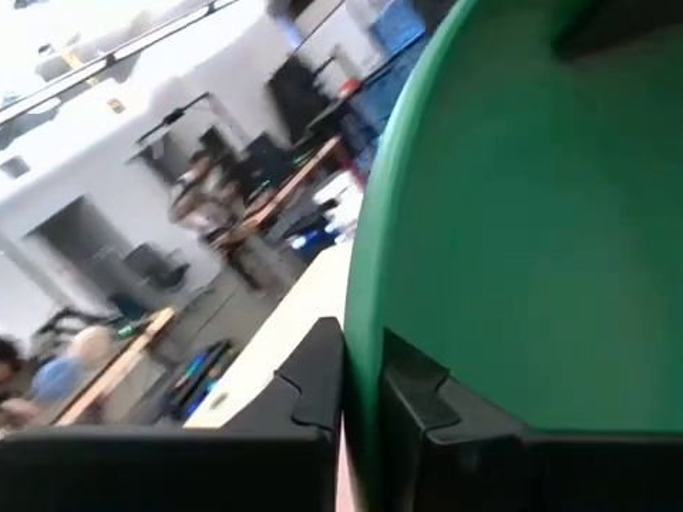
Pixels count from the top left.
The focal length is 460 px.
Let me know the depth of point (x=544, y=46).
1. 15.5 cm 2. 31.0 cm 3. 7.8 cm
1
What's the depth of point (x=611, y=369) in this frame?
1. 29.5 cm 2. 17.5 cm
2
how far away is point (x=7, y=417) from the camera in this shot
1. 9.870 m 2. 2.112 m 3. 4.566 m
2
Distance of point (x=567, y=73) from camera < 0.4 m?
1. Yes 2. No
1
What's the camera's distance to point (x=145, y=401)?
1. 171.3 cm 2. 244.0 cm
2
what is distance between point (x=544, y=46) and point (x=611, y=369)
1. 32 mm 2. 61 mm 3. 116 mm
3
